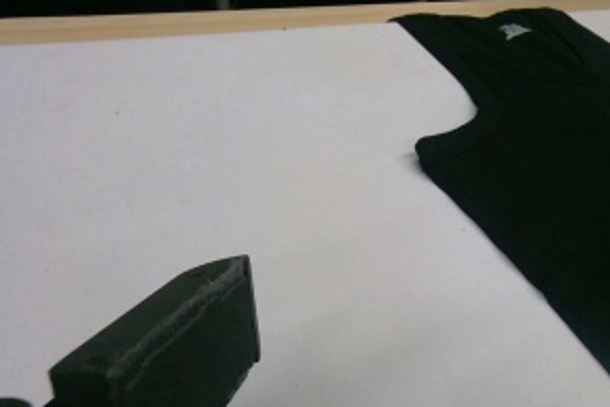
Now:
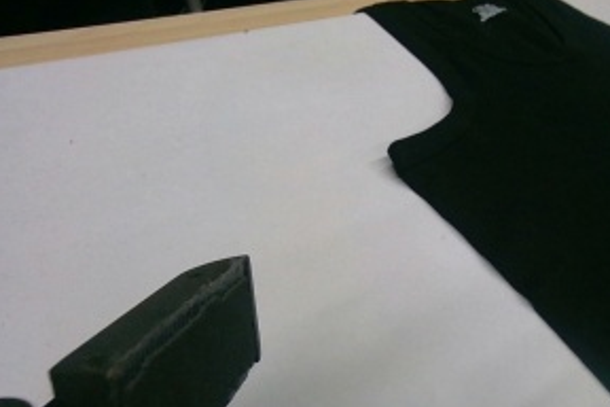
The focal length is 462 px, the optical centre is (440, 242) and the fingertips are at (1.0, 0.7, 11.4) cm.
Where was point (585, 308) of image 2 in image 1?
[599, 310]
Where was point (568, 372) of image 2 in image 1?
[582, 370]
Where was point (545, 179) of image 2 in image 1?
[563, 185]
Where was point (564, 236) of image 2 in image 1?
[580, 240]
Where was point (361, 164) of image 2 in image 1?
[388, 157]
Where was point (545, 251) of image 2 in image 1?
[561, 252]
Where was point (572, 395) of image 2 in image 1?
[585, 394]
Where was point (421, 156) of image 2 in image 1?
[446, 154]
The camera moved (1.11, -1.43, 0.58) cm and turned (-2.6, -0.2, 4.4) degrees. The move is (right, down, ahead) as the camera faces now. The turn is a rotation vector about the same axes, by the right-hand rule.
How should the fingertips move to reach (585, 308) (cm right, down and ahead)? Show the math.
In image 1: (599, 310)
Lens distortion: small
Corrected for the turn = (599, 310) rotated by (2.6, 0.2, -4.4) degrees = (604, 276)
Shift in y = 276 - 308 = -32 px
Pixels from centre = 276 - 242 = 34 px
Depth = (focal length × move down - pixels from centre × move ahead) / shift = (462 × (-1.43) - 34 × 0.58) / (-32) = (-660.66 - 19.72) / (-32) = -680.38 / (-32) = 21.3 cm
Right of the camera = (x - centre x) × depth / focal length = (585 - 440) × 21.3 / 462 = 6.7 cm
Down from the camera = (y - centre y) × depth / focal length = (308 - 242) × 21.3 / 462 = 3.0 cm
Offset = (right, down, depth) - fingertips = (6.7, 3.0, 21.3) - (1.0, 0.7, 11.4) = (5.7, 2.3, 9.9) cm
Between the fingers? no
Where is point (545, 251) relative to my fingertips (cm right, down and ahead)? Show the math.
In image 1: (561, 252)
Lens distortion: small
Corrected for the turn = (561, 252) rotated by (2.6, 0.2, -4.4) degrees = (562, 222)
Shift in y = 222 - 251 = -29 px
Pixels from centre = 222 - 242 = -20 px
Depth = (focal length × move down - pixels from centre × move ahead) / shift = (462 × (-1.43) - (-20) × 0.58) / (-29) = (-660.66 - (-11.6)) / (-29) = -649.06 / (-29) = 22.4 cm
Right of the camera = (x - centre x) × depth / focal length = (545 - 440) × 22.4 / 462 = 5.1 cm
Down from the camera = (y - centre y) × depth / focal length = (251 - 242) × 22.4 / 462 = 0.4 cm
Offset = (right, down, depth) - fingertips = (5.1, 0.4, 22.4) - (1.0, 0.7, 11.4) = (4.1, -0.3, 11.0) cm
Between the fingers? no
